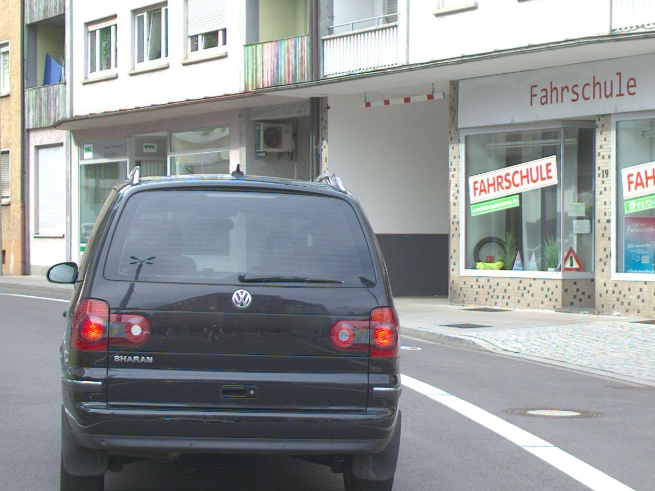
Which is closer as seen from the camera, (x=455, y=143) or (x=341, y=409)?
(x=341, y=409)

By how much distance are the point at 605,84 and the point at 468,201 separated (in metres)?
4.26

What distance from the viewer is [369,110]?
35.4 m

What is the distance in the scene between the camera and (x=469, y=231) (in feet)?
103

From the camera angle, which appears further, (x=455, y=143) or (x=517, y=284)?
(x=455, y=143)

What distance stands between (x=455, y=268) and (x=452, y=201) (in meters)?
1.30

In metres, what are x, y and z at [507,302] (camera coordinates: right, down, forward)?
(2.87, 0.91, 29.83)

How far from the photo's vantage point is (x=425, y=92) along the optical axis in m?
33.1

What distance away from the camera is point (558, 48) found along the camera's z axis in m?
27.3

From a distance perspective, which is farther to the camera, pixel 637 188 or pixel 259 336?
pixel 637 188

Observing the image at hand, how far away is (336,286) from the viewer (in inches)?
350

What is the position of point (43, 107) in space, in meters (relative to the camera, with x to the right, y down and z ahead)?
(-7.57, -3.65, 50.29)

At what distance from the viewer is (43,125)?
165 feet

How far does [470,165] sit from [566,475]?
20312mm

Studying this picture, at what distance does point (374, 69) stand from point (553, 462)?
67.0ft

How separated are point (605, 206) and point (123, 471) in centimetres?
2059

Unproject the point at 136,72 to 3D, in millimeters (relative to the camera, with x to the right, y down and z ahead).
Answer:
(-4551, -4085, 44747)

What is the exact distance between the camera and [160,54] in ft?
144

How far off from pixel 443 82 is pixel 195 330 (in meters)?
26.8

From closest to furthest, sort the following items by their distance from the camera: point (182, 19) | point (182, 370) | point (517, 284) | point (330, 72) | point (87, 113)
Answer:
point (182, 370), point (517, 284), point (330, 72), point (182, 19), point (87, 113)

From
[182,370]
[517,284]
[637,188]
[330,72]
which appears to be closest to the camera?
[182,370]

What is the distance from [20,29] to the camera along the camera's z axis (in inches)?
2047

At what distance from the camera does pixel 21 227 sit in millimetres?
50747
